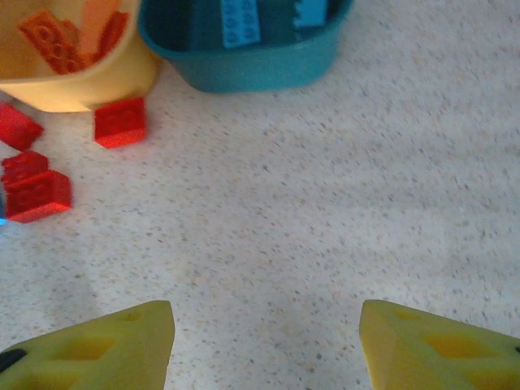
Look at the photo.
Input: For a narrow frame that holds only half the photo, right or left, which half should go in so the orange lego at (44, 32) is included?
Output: Left.
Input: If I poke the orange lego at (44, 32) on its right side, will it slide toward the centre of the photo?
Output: No.
